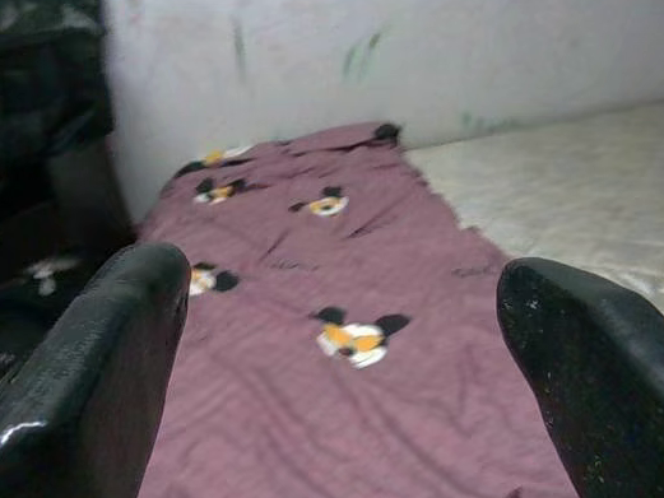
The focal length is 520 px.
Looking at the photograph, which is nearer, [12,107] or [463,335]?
[463,335]

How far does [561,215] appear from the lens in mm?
965

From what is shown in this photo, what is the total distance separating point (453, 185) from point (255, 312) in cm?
60.0

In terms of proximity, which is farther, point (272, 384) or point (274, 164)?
point (274, 164)

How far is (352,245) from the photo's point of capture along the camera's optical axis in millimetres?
924

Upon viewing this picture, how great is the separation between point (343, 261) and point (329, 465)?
412mm

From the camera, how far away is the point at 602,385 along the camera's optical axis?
72 millimetres

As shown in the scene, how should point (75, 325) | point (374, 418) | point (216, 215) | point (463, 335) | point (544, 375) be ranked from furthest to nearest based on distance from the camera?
point (216, 215) > point (463, 335) > point (374, 418) > point (544, 375) > point (75, 325)

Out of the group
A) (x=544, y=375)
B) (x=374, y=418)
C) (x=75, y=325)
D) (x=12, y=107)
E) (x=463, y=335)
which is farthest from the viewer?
(x=12, y=107)

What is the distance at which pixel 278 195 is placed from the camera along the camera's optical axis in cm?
116.1

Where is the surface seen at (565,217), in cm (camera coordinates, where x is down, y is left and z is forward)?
(-5.8, -42.3, 95.7)

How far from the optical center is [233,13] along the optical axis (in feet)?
4.108

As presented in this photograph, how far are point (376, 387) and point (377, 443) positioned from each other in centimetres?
8.1

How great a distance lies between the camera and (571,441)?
8.1cm

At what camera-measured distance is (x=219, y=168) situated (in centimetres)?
128.8

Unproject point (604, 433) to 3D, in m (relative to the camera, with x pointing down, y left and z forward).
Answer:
(0.025, -0.037, 0.072)

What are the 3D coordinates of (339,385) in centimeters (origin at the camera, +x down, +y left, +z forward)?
(16.0, -0.8, 61.3)

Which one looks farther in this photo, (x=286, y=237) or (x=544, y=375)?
(x=286, y=237)

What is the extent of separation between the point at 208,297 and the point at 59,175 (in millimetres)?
433

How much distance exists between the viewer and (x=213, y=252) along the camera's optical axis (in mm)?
971

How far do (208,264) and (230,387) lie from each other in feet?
1.125

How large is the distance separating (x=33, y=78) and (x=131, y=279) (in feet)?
3.303

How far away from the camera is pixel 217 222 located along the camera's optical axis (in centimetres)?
108.2
